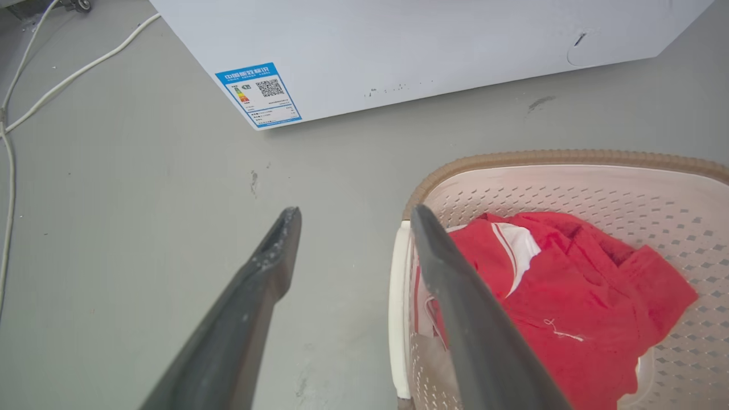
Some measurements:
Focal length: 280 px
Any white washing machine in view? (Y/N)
Y
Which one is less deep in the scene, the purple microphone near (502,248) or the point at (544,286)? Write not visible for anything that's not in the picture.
not visible
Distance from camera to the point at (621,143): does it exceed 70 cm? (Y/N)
N
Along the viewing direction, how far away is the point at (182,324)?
The image puts the point at (182,324) at a depth of 37.3 cm.
